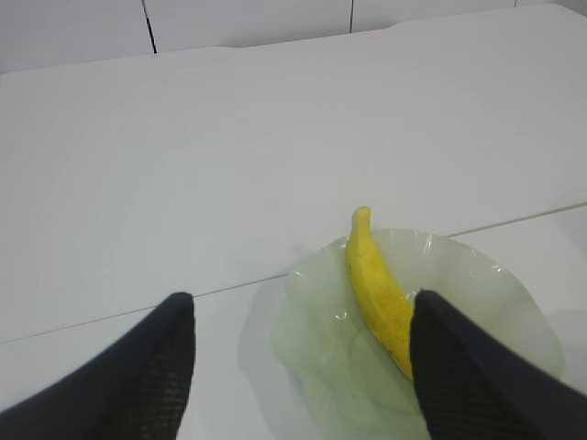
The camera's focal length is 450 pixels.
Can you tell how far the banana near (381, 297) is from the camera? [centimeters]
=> 39.6 centimeters
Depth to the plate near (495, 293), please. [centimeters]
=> 39.5 centimeters
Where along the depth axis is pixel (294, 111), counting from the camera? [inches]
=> 28.2 inches
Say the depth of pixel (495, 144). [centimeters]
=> 63.9 centimeters
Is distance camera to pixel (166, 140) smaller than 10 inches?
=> No
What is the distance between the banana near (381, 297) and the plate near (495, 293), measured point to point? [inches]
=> 3.9 inches
